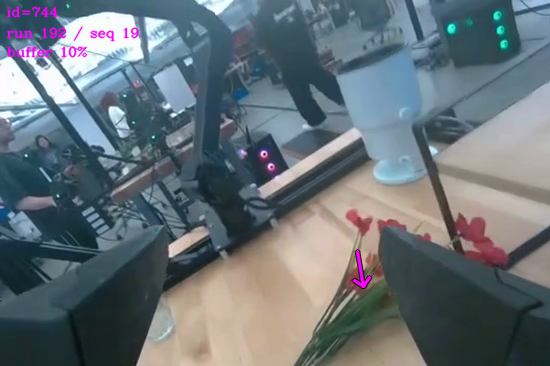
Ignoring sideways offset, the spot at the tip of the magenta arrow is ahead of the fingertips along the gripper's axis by 19.8 cm.
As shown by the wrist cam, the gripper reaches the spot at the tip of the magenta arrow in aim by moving down.
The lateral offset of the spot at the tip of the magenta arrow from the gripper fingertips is 11.2 cm right.
